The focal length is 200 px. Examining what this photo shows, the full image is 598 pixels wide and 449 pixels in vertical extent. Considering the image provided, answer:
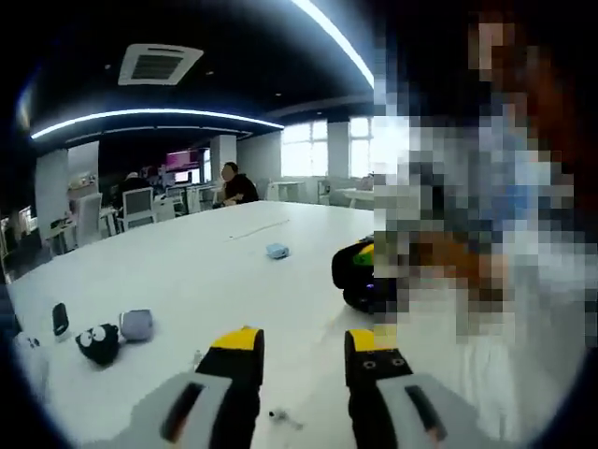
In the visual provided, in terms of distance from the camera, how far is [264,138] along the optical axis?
5.413m

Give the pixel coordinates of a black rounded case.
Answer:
(363, 292)

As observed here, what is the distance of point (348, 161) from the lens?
455.2 cm

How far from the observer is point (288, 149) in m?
5.211

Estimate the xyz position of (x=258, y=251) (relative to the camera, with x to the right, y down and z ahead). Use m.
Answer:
(-0.111, 0.035, 0.479)

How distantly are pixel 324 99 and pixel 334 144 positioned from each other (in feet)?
4.555

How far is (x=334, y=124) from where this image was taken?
443.0 centimetres

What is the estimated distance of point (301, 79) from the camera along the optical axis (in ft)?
8.293

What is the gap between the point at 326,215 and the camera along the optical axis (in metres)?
0.853

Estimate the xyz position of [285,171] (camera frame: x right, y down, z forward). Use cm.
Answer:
(-50.8, -187.2, 541.8)

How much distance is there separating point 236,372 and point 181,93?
381.1 cm

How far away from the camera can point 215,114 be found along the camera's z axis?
3.394 metres

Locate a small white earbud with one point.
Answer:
(280, 415)

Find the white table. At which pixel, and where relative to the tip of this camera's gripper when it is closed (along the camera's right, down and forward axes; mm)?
(187, 281), offset (-221, 34, 203)

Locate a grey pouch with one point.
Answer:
(136, 325)

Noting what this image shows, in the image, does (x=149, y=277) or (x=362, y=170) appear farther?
(x=362, y=170)

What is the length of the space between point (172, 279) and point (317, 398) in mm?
342

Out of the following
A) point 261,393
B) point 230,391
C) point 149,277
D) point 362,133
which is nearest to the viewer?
point 230,391

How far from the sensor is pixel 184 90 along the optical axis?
2.100 m

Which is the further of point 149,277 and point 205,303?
point 149,277

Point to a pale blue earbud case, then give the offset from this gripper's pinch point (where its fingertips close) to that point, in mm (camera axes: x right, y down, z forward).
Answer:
(277, 252), offset (-55, -18, 306)

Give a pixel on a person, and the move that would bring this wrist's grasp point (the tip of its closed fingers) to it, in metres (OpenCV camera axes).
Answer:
[230, 183], offset (-1.031, -0.806, 2.472)

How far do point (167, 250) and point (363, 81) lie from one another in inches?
143.40
